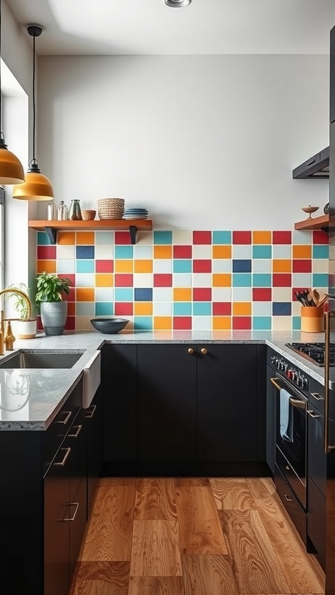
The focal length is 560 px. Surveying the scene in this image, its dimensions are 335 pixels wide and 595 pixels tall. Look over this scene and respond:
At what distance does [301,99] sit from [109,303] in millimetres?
1950

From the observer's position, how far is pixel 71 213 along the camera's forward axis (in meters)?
3.77

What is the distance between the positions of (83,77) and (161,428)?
2.42 meters

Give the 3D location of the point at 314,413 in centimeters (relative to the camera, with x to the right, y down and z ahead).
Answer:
(62, 49, 238)

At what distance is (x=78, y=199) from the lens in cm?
387

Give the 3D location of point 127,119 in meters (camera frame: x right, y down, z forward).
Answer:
(-0.27, -1.23, 3.89)

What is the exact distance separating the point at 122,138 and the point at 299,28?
52.2 inches

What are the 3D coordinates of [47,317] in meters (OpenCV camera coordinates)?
(-0.78, 0.13, 3.67)

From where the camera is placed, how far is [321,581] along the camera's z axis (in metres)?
2.31

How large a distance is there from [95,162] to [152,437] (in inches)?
74.4

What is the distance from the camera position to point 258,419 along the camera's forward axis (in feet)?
11.2

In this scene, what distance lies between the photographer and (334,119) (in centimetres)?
201

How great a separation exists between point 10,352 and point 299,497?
162 cm

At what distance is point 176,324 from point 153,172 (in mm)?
1062

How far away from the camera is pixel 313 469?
93.1 inches

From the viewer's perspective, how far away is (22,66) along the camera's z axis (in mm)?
3519

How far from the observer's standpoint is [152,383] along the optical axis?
341 centimetres

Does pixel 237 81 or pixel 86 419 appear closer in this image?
pixel 86 419

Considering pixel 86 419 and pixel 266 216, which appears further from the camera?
pixel 266 216

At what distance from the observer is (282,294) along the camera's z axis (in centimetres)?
395
